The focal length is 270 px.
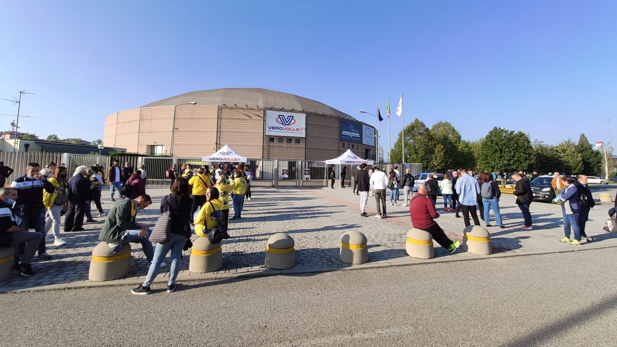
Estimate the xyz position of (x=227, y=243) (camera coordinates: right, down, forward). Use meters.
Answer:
(-1.89, 1.62, 6.38)

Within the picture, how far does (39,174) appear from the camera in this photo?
19.2 feet

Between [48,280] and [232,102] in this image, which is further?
[232,102]

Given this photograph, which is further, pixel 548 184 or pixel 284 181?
pixel 284 181

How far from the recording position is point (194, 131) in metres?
40.1

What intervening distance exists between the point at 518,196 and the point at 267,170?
19.5 m

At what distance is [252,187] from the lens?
23.4 meters

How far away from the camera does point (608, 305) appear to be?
11.6 ft

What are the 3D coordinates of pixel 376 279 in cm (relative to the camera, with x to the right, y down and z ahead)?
(108, 169, 439)

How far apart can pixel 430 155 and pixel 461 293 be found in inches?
1589

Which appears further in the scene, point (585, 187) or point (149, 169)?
point (149, 169)

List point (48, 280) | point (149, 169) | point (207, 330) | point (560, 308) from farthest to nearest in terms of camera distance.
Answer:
point (149, 169) → point (48, 280) → point (560, 308) → point (207, 330)

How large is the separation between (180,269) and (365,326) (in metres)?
3.24

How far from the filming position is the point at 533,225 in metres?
8.93

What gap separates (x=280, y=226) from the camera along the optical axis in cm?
823

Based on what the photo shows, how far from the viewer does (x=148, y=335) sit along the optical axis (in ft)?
9.13

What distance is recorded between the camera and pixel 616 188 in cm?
3047

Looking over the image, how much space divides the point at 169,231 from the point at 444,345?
141 inches

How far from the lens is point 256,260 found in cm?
521

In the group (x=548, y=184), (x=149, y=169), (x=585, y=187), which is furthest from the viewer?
(x=149, y=169)

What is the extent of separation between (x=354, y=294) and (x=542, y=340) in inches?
79.6

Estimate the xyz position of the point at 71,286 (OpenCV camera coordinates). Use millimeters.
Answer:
(-3427, 1629, 3961)

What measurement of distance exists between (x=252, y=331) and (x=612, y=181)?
81.4 metres
